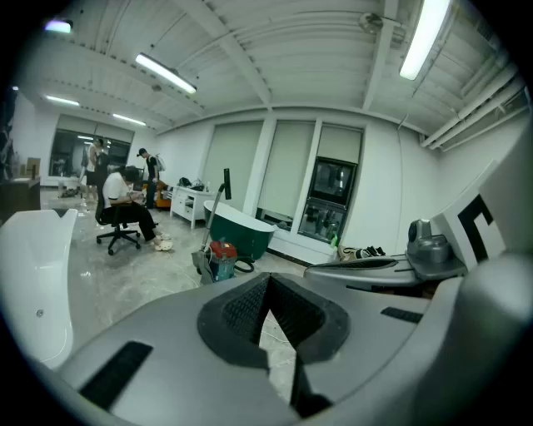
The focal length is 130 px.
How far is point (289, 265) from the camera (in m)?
1.873
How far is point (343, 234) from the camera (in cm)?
186.3
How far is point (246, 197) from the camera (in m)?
2.371
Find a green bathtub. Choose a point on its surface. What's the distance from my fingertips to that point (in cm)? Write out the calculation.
Where the fingertips would meet: pixel (277, 268), depth ≈ 11.0 cm
Green bathtub: pixel (251, 235), depth ≈ 169.0 cm
Forward = object depth - fingertip depth = 169.0 - 11.0 = 158.0 cm
Right of the fingertips ≈ -24.5 cm
Down from the fingertips ≈ 28.5 cm
Distance = sqrt(forward^2 + right^2 + down^2) = sqrt(158.0^2 + (-24.5)^2 + 28.5^2) = 162.4 cm
